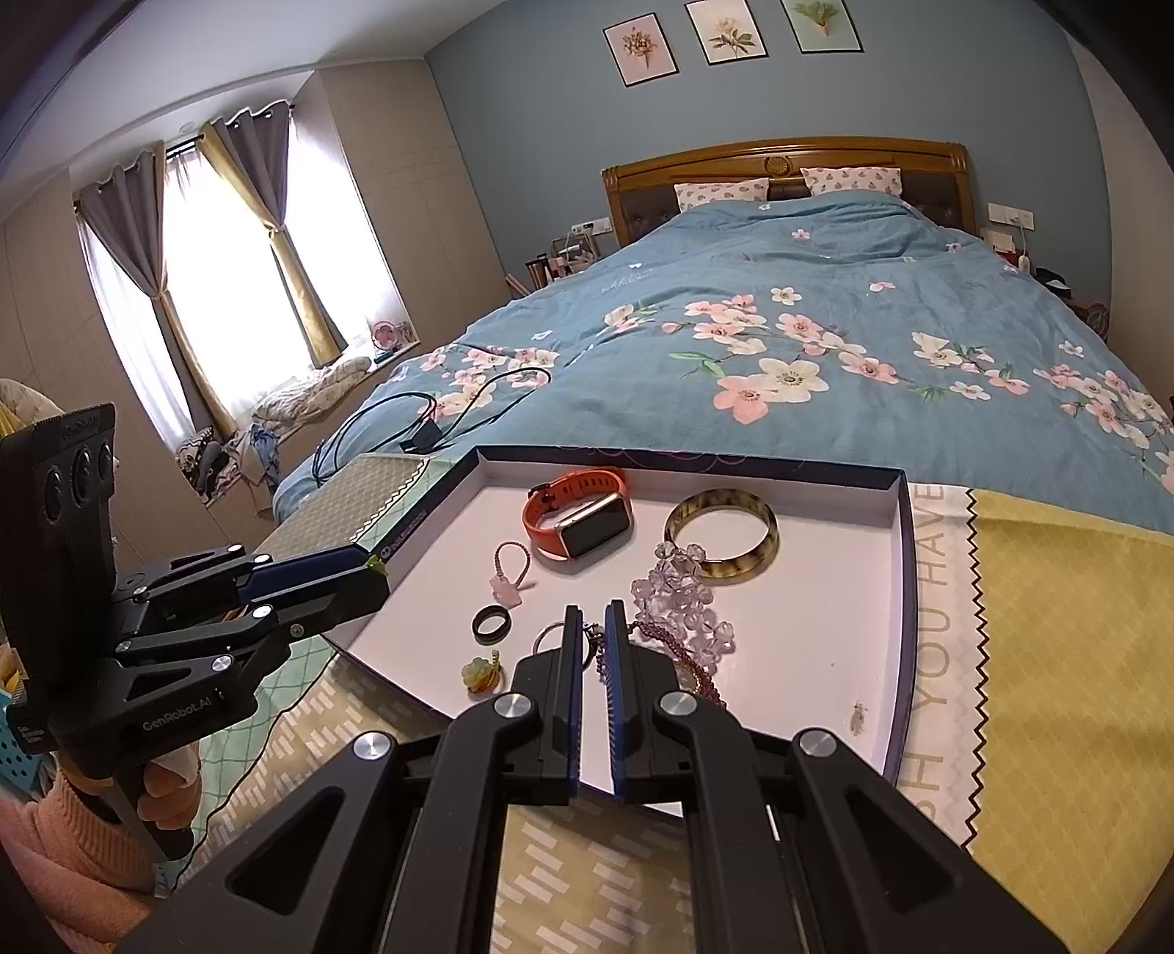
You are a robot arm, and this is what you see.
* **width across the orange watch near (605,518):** 6.2 cm.
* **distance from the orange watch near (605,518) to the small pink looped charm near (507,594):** 7.0 cm.
